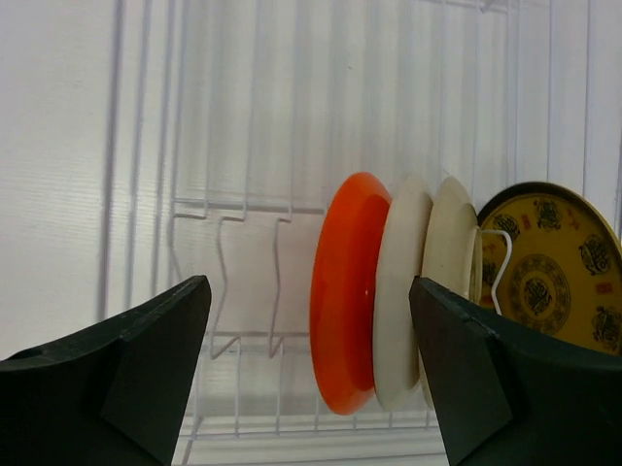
Going straight from the spot at pixel (x=146, y=174) to the bright orange-red round plate at (x=345, y=291) covers 189 millimeters.
In terms of distance to the camera, between the spot at pixel (x=561, y=117) and the bright orange-red round plate at (x=345, y=291) the larger belongs to the spot at pixel (x=561, y=117).
The z-distance from the camera to the spot at pixel (x=229, y=338) is 297 millimeters.
Taking depth into account, the spot at pixel (x=229, y=338) and the spot at pixel (x=388, y=387) are 144 millimeters apart.
Seen from the camera, the spot at pixel (x=177, y=109) lies at a depth of 293 millimeters.
In camera coordinates, the spot at pixel (x=284, y=98) has a depth of 308 millimeters.
